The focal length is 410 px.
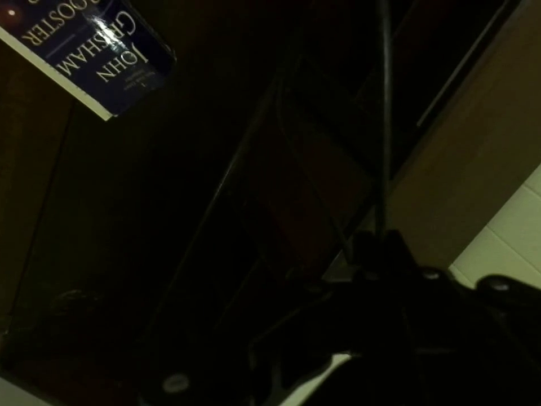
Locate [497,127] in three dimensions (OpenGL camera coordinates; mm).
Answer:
(246, 82, -431)

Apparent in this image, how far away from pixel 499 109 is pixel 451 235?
0.208m

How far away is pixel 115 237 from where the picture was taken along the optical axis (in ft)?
2.069

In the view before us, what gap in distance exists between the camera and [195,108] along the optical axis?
553mm

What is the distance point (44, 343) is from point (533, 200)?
0.792 meters

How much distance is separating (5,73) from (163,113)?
0.164 meters

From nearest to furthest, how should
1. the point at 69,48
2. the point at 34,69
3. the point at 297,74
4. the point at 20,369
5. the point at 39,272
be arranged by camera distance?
1. the point at 69,48
2. the point at 34,69
3. the point at 297,74
4. the point at 39,272
5. the point at 20,369

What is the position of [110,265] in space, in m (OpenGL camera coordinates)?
(-0.245, -0.097, -0.661)

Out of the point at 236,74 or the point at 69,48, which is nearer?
the point at 69,48

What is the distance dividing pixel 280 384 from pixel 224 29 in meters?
0.469

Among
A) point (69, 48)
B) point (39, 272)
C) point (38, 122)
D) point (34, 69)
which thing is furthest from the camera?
point (39, 272)

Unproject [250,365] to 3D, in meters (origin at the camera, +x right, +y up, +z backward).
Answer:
(-0.004, -0.037, -0.095)

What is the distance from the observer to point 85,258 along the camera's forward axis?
0.632m

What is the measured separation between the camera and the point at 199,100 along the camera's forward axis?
0.547 metres

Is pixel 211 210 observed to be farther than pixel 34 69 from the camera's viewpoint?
Yes

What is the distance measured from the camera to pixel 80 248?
0.618 metres

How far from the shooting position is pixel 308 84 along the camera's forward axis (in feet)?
1.702

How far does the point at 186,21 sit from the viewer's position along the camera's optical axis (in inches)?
18.78

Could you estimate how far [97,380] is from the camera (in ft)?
2.378

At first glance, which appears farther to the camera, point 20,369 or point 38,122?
point 20,369

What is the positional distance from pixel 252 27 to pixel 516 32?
298 millimetres

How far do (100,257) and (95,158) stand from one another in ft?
0.583

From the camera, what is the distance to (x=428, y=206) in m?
0.474
